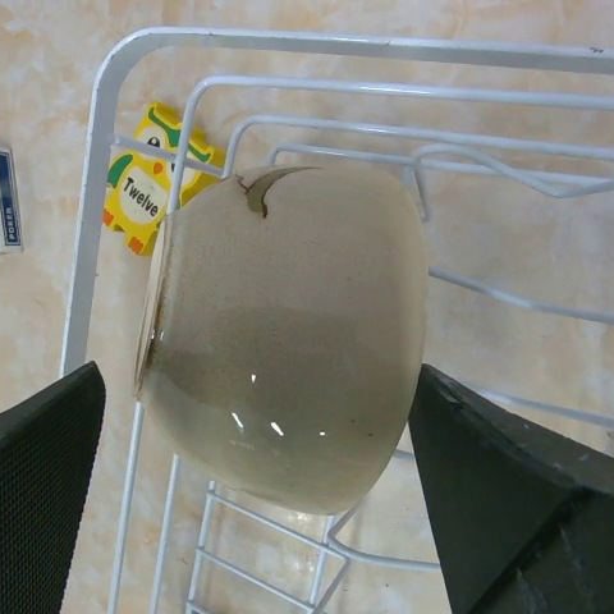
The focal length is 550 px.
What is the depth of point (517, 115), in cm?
22.3
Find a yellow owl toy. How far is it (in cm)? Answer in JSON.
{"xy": [138, 178], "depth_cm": 28.5}
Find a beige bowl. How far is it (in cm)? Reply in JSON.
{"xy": [284, 329], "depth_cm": 13.4}
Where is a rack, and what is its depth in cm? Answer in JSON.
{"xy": [450, 154], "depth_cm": 23.5}
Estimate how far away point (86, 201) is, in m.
0.18
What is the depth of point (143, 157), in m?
0.28
